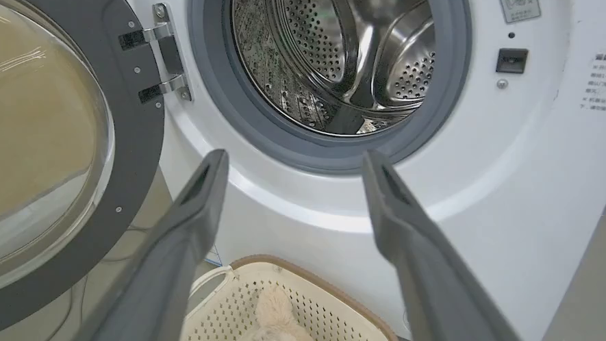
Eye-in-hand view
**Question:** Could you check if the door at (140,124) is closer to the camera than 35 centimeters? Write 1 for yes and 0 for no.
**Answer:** 0

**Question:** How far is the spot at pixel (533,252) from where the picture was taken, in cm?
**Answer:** 36.9 centimeters.

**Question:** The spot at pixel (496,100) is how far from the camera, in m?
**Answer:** 0.315 meters.

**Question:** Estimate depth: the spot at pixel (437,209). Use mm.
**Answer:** 404 millimeters.

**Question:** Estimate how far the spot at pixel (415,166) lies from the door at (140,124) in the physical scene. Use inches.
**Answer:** 14.2 inches.

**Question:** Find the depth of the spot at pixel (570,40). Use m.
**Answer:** 0.251 meters.

